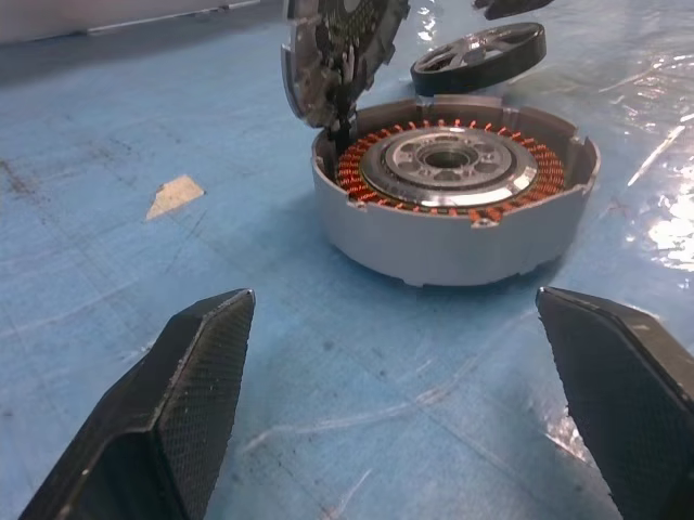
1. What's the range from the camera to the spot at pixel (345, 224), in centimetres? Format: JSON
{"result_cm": 13.2}
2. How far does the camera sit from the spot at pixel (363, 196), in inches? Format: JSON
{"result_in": 5.5}
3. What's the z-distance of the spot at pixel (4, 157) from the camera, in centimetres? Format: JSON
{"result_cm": 24.1}
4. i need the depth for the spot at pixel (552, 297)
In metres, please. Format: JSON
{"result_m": 0.093}
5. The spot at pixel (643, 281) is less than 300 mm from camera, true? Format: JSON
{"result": true}
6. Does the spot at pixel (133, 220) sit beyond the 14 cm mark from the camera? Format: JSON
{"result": true}
